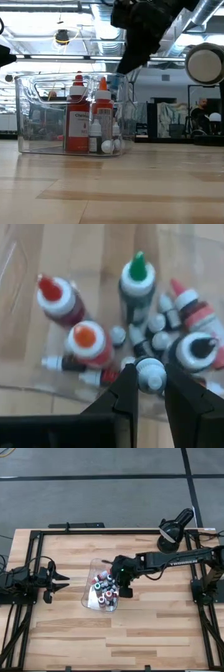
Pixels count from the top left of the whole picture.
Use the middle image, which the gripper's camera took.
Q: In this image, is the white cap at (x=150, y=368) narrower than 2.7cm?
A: Yes
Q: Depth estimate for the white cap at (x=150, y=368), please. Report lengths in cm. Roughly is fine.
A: Around 9cm
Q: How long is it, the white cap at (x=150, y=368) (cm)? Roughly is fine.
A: Around 2cm
